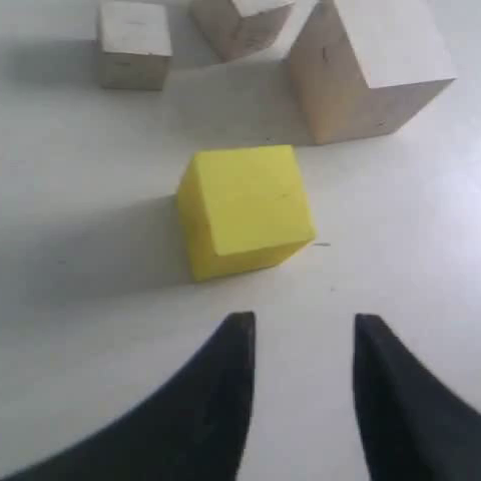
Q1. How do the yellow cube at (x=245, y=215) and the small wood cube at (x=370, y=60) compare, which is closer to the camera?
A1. the yellow cube

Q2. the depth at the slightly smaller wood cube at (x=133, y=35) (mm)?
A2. 304 mm

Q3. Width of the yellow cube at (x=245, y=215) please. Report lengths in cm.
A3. 7.8 cm

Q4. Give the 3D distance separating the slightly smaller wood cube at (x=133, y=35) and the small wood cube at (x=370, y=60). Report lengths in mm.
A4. 148 mm

